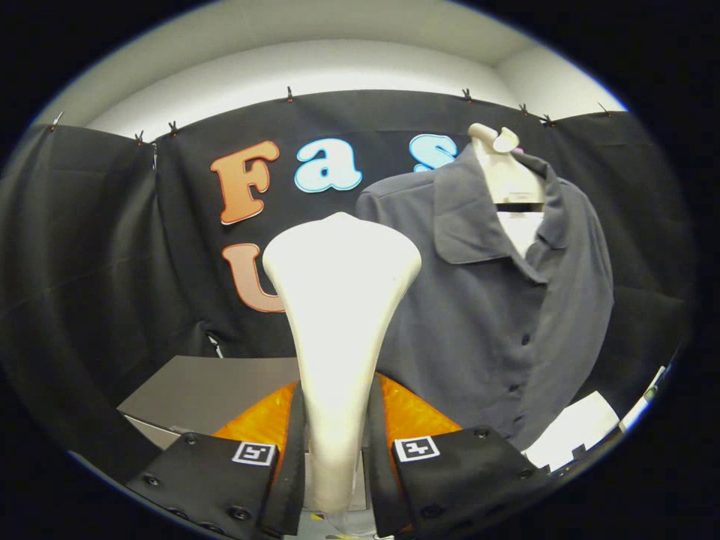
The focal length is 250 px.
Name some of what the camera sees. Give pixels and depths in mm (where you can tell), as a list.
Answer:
- pale hanger (505,169)
- grey shirt (493,315): 281 mm
- white garment steamer (338,315): 124 mm

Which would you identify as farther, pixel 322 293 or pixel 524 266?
pixel 524 266

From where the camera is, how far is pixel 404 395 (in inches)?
4.25

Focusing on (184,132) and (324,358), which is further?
(184,132)

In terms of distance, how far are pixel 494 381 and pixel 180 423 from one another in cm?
55.5

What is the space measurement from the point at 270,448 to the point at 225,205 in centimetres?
107.5

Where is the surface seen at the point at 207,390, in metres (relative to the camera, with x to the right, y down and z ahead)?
(-0.327, 0.301, 0.397)

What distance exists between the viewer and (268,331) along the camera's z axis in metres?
1.05

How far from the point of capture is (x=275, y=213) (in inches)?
36.45

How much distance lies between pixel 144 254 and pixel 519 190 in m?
1.24

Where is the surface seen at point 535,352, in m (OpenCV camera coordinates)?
(0.273, 0.137, 0.283)

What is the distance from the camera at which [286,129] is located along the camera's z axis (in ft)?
2.77

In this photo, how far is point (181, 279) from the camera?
37.18 inches

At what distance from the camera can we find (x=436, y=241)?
0.27m

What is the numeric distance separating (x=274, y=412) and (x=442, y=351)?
24.6 centimetres

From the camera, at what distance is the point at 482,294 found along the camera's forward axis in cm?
27.7

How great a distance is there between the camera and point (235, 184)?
0.88 metres

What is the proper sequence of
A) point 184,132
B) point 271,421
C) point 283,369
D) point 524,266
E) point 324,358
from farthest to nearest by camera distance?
point 184,132 → point 283,369 → point 524,266 → point 324,358 → point 271,421
